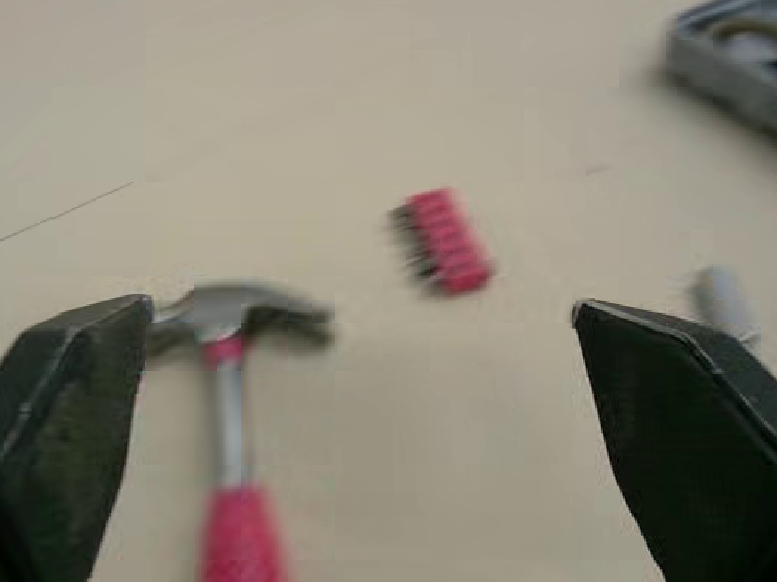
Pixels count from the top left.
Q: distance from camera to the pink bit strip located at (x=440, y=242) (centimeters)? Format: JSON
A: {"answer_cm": 22.1}
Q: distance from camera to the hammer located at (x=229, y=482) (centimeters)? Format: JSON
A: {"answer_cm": 17.0}
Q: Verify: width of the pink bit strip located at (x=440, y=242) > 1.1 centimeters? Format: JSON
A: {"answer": true}
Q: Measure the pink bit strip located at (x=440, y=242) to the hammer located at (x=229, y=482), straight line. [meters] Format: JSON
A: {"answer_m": 0.119}
